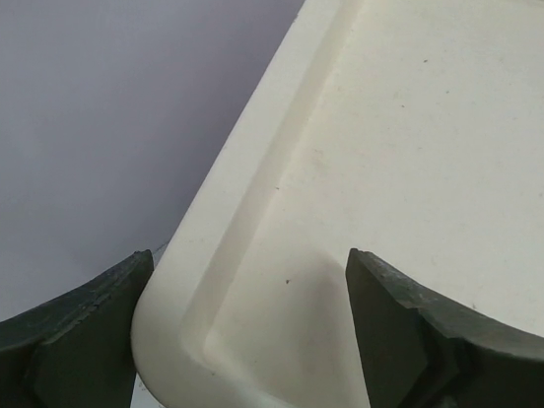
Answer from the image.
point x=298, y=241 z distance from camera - 0.163 metres
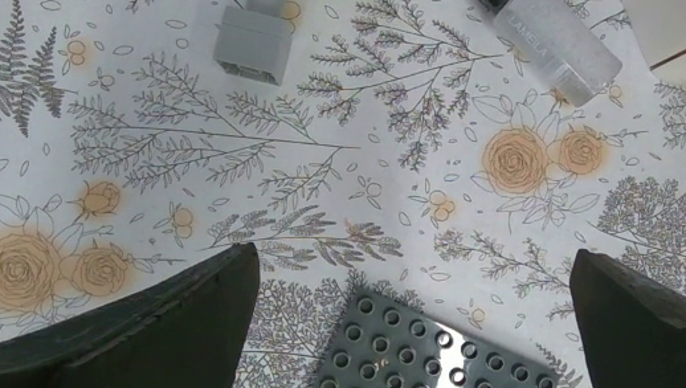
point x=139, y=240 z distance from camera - 0.328 metres
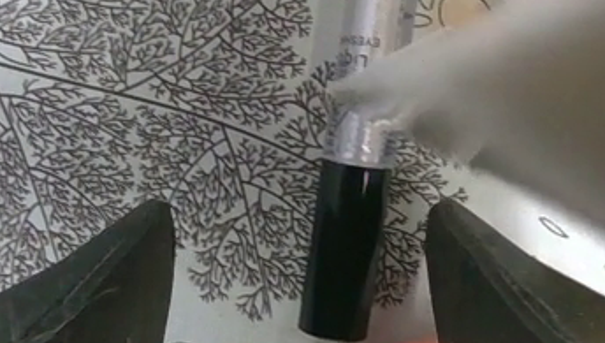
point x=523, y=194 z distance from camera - 0.158 metres
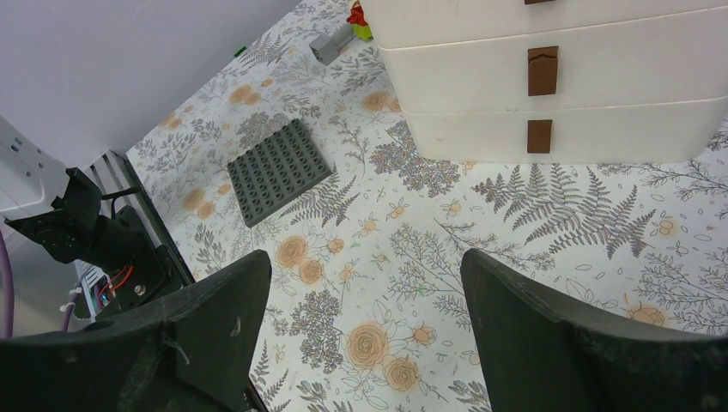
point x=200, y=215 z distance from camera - 0.523 metres
